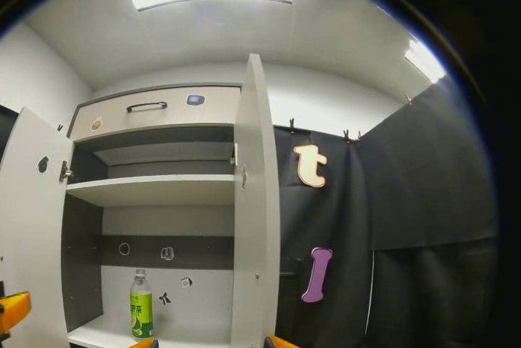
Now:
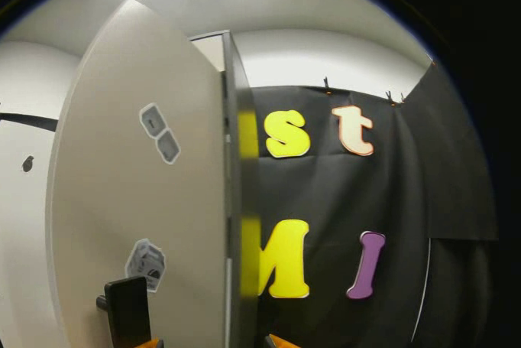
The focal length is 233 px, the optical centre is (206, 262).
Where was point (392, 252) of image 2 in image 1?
[339, 263]
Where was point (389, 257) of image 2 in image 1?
[336, 267]
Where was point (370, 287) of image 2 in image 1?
[321, 293]
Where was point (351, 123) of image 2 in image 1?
[309, 160]
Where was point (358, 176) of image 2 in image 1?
[311, 204]
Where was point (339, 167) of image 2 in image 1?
[296, 196]
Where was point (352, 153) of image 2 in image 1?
[307, 185]
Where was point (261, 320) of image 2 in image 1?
hidden
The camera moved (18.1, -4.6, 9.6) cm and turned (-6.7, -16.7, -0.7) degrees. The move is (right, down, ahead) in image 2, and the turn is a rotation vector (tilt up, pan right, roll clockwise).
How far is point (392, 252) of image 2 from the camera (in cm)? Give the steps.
Match in image 1: (339, 263)
Lens distortion: too large to triangulate
Depth by eye ≈ 64.3 cm
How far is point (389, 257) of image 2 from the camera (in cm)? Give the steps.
Match in image 1: (336, 267)
Lens distortion: too large to triangulate
Depth by eye ≈ 65.2 cm
